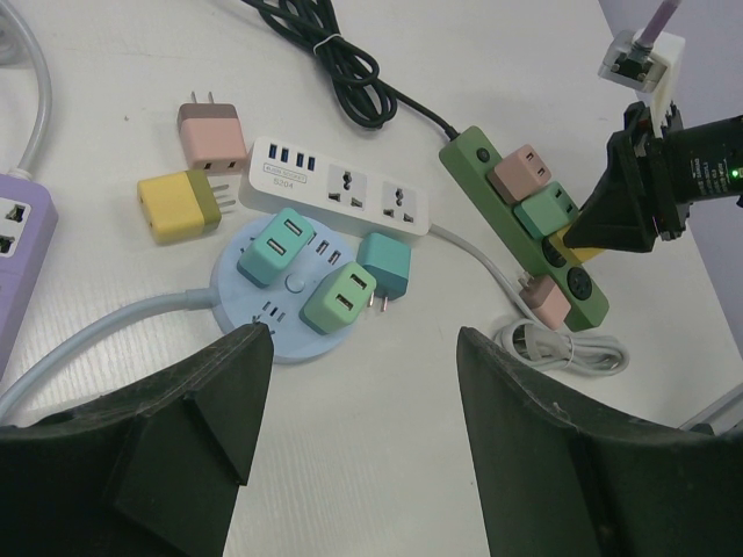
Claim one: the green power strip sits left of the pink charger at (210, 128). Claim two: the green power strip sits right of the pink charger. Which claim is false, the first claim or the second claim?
The first claim
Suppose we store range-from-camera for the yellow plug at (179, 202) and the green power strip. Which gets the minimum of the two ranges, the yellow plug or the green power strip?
The yellow plug
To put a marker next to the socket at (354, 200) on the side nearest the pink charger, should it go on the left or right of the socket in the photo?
Left
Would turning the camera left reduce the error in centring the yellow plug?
Yes
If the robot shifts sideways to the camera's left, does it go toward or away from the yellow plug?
Toward
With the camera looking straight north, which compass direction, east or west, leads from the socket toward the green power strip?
East
